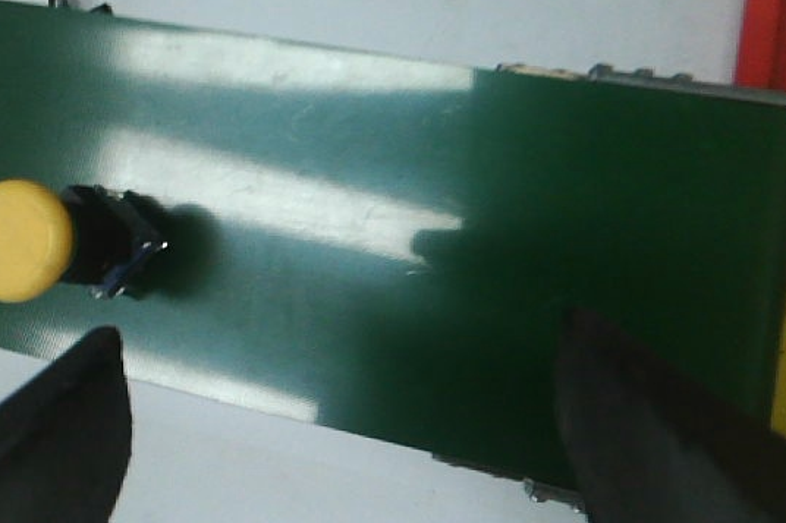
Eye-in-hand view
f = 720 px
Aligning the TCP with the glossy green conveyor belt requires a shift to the right.
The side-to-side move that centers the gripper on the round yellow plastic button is 0.10 m left.
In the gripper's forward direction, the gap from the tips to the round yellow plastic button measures 0.09 m.
